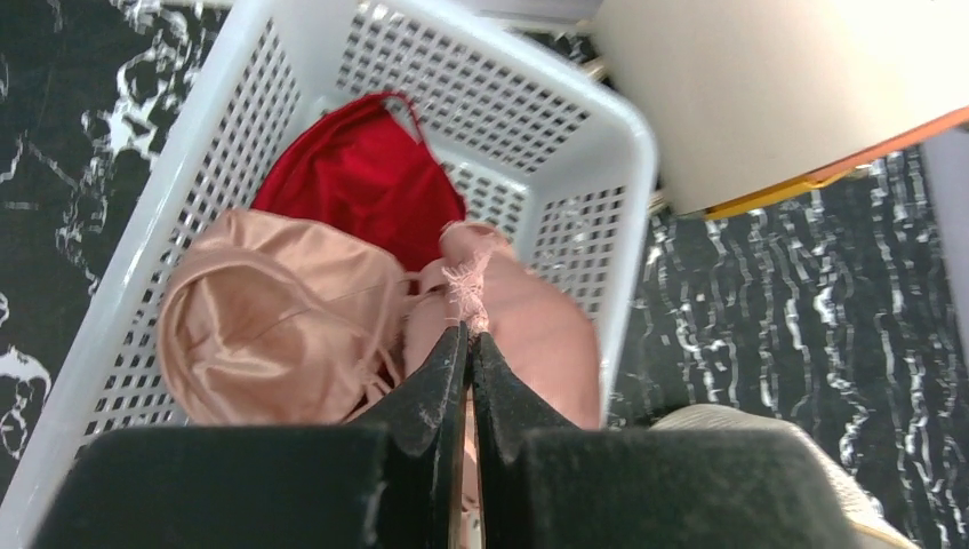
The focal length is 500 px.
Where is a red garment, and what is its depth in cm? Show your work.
Position in the image: (359, 172)
Endpoints: (297, 138), (466, 206)
Span in the image = √((466 − 297)² + (206 − 138)²) = 182 px
Real span ≈ 12.3 cm
Depth = focal length × real span ÷ span in the image = 500 × 12.3 ÷ 182 = 33.8 cm
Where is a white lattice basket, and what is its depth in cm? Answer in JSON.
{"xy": [623, 137], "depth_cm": 33.2}
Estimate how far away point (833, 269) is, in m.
0.539
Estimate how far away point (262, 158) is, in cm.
31.2
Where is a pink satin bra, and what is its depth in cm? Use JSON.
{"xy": [274, 319], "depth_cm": 26.6}
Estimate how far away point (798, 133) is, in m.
0.273
